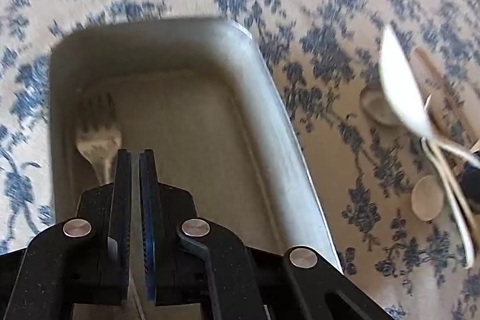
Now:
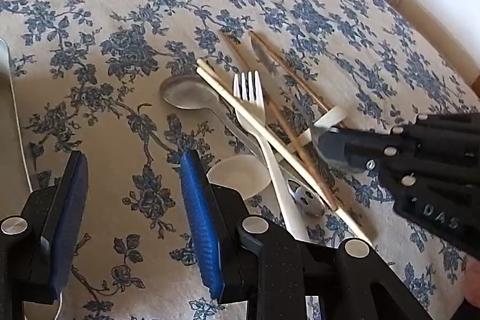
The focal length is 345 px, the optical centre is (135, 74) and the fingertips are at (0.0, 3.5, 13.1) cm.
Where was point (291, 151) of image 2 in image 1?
[456, 176]
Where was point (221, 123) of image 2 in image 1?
[408, 141]
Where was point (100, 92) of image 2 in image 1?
[312, 96]
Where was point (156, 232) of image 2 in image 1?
[366, 245]
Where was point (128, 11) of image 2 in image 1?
[315, 6]
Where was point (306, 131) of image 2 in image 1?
[464, 158]
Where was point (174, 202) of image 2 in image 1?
[379, 216]
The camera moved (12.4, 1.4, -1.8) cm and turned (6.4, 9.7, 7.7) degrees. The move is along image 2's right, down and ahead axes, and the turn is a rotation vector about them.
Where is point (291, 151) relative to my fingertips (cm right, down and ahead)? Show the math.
In image 1: (456, 176)
Lens distortion: too large to triangulate
Depth by eye ≈ 23.1 cm
Right of the camera ≈ 11.5 cm
Down from the camera ≈ 5.6 cm
Offset = (right, down, depth) - fingertips = (11.5, 5.6, 23.1) - (0.0, 3.5, 13.1) = (11.5, 2.1, 10.0) cm
Would closing now pinch that exact spot? no
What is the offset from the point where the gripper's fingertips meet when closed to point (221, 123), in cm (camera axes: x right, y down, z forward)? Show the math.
In image 1: (408, 141)
Lens distortion: too large to triangulate
Depth by eye ≈ 25.9 cm
Right of the camera = (x - centre x) × depth / focal length = (221 - 135) × 25.9 / 345 = 6.5 cm
Down from the camera = (y - centre y) × depth / focal length = (123 - 74) × 25.9 / 345 = 3.7 cm
Offset = (right, down, depth) - fingertips = (6.5, 3.7, 25.9) - (0.0, 3.5, 13.1) = (6.5, 0.2, 12.8) cm
Would closing now pinch that exact spot? no
